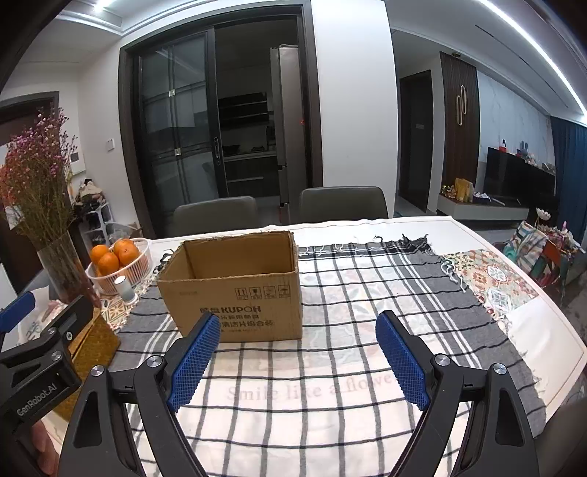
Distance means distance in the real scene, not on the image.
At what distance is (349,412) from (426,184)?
324.9 cm

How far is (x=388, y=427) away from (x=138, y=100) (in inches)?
88.08

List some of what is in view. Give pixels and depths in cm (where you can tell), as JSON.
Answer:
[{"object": "small white cylinder", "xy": [125, 288], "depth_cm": 46.0}, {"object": "brown mat", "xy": [92, 341]}, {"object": "checked tablecloth", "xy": [330, 385], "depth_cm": 30.4}, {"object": "open brown cardboard box", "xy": [235, 294], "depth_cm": 32.4}]

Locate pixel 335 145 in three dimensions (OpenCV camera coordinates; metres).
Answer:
(0.270, -0.750, 1.441)

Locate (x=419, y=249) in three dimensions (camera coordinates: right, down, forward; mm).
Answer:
(368, -10, 611)

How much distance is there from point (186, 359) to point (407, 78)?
3.944m

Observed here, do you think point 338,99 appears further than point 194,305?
Yes

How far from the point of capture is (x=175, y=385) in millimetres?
61

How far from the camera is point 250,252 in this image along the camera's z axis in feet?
1.489

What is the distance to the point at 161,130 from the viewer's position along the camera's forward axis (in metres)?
1.355

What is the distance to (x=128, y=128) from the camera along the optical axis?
122.3 centimetres

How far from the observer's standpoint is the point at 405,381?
2.90 inches

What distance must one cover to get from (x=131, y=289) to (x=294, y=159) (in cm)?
152.8

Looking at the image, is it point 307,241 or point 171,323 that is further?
point 307,241

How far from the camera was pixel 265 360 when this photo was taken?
1.156ft

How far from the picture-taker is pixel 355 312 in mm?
439

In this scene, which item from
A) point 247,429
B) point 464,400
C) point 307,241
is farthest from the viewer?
point 307,241

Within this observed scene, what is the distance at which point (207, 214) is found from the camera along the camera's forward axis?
83.5cm
